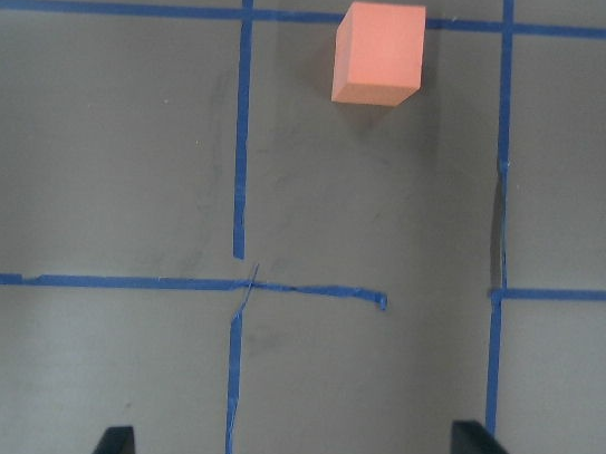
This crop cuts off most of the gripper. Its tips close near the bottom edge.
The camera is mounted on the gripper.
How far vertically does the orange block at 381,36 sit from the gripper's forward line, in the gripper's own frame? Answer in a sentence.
Move 7.8 in up.
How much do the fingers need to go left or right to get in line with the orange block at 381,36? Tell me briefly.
Around 3.4 in to the right.
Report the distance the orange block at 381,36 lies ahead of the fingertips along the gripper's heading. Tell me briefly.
About 10.5 in, forward only.
